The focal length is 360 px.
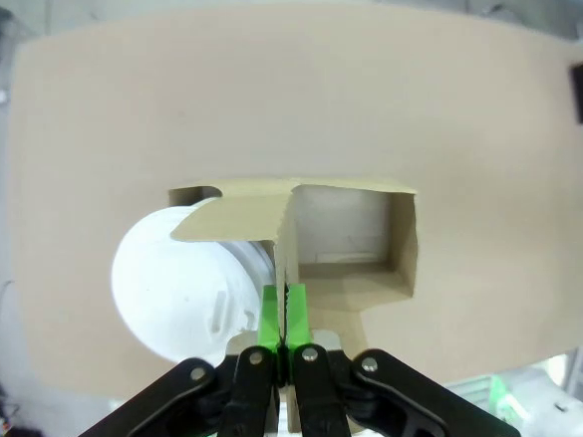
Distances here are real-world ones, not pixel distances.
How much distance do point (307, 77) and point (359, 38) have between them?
10.0cm

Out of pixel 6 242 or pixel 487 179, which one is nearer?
pixel 487 179

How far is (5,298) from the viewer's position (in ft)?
4.277

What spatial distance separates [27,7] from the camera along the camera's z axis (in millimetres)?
1249

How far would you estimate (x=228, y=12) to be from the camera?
18.11 inches

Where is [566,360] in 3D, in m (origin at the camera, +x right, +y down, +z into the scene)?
(0.690, 0.356, 0.665)

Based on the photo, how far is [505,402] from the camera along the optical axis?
64.3 centimetres

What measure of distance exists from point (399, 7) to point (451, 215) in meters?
0.324

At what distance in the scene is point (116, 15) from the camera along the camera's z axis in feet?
4.156

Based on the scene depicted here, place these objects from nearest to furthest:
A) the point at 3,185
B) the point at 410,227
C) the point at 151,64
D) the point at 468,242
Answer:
the point at 410,227
the point at 151,64
the point at 468,242
the point at 3,185

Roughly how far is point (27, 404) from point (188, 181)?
5.983ft

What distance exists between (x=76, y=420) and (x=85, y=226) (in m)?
1.526

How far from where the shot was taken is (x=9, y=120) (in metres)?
0.453

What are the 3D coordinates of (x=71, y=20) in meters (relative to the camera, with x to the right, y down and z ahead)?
(-1.001, -0.908, 1.256)

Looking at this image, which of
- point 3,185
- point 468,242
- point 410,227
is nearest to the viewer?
point 410,227

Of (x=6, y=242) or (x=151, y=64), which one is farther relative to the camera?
(x=6, y=242)

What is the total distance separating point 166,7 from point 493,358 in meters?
1.604

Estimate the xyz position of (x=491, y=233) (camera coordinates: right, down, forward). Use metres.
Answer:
(0.308, 0.023, 0.498)

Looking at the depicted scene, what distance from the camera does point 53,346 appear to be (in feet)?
1.578

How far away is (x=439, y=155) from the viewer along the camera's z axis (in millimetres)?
486

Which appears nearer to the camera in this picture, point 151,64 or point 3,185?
point 151,64

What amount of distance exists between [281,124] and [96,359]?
45.9 centimetres

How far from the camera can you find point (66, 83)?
456mm
